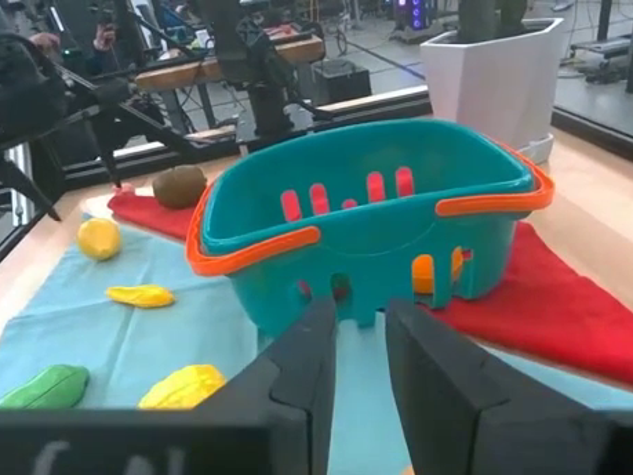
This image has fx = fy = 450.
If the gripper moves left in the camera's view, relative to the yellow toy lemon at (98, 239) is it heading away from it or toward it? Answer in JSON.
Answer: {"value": "toward it"}
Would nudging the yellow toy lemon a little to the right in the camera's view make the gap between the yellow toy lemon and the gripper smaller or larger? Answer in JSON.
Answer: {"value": "smaller"}
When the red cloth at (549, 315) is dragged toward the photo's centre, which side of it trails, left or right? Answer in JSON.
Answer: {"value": "right"}
